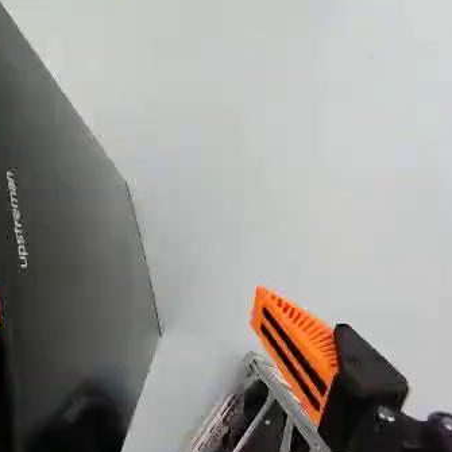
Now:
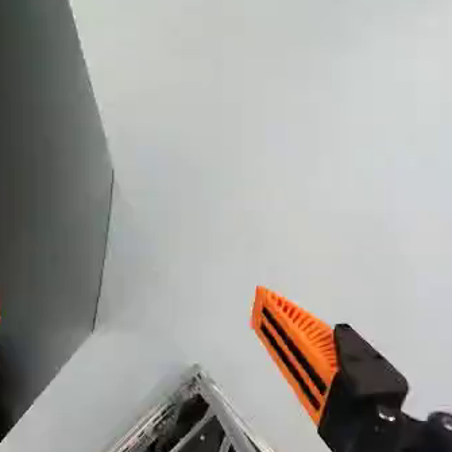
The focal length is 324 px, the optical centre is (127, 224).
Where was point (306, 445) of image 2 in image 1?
hidden
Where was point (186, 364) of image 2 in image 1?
[243, 353]
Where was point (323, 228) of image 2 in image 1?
[349, 186]
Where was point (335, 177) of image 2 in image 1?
[349, 132]
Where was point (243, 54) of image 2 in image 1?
[225, 36]
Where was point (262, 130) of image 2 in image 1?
[262, 104]
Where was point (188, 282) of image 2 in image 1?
[224, 272]
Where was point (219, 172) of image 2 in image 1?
[229, 157]
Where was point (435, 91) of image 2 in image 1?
[434, 15]
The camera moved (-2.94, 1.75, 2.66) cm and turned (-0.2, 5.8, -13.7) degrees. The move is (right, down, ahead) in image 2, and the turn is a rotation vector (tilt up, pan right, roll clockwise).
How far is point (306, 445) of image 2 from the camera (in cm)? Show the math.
Match in image 1: hidden, so can't triangulate
Depth ≈ 80.2 cm
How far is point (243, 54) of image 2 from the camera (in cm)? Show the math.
Match in image 1: (225, 36)
Lens distortion: small
Without the rotation = (225, 36) rotated by (0.2, -5.8, 13.7) degrees = (231, 64)
Disparity in x = 231 - 243 = -12 px
Pixels from centre = 231 - 127 = 104 px
Depth = (focal length · move right - pixels from centre · move ahead) / disparity = (324 · (-2.94) - 104 · 2.66) / (-12) = (-952.56 - 276.64) / (-12) = -1229.2 / (-12) = 102.4 cm
